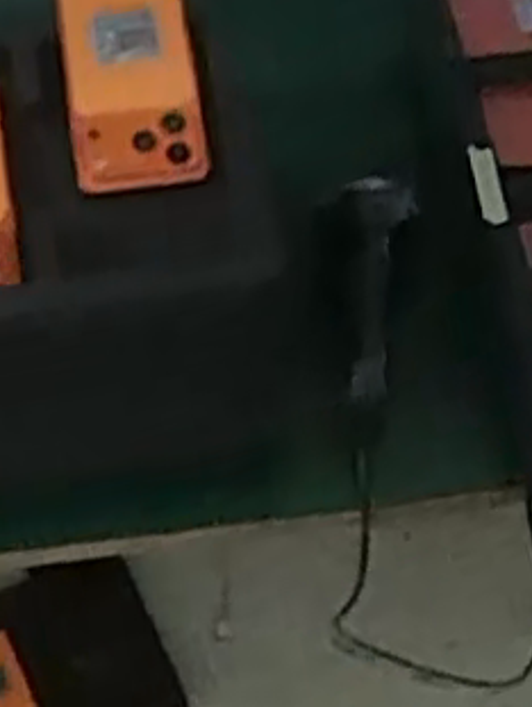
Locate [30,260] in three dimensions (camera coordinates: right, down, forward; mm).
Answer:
(-128, -51, 728)

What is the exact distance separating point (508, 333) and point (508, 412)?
0.164ft

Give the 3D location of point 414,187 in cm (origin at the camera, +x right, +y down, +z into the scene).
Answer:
(9.5, -10.5, 84.0)

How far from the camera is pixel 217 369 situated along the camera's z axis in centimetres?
78.0

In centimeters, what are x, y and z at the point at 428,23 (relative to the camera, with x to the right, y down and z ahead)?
(13.8, -27.9, 112.6)

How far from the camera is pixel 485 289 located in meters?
0.822

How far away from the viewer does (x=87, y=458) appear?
777 mm

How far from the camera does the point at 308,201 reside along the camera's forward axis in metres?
0.816

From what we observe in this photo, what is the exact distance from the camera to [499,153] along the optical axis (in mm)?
866

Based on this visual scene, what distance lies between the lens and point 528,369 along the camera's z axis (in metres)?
0.798

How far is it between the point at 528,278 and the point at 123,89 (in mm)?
274

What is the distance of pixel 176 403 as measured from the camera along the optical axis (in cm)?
77.9

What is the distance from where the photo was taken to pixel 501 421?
2.617 feet

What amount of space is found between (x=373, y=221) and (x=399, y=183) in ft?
0.109

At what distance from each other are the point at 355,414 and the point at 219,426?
0.084 meters

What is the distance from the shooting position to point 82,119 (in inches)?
30.13
